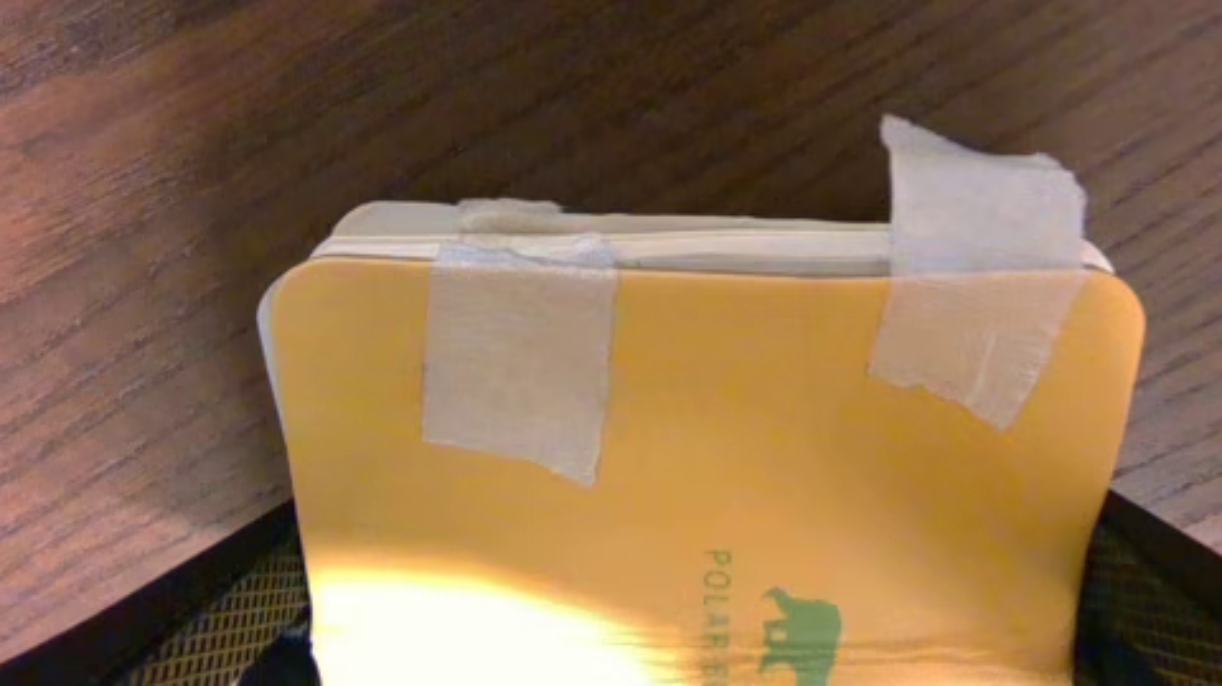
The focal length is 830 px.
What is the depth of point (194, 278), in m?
0.091
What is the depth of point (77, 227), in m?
0.089
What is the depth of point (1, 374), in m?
0.094
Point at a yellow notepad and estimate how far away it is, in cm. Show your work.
Pixel: (715, 504)
Opposite edges: (278, 411), (1126, 411)
Apparent size = 1126 - 278 = 848 px
True size ≈ 7.9 cm
Depth = focal length × true size / apparent size = 830 × 7.9 / 848 = 7.7 cm
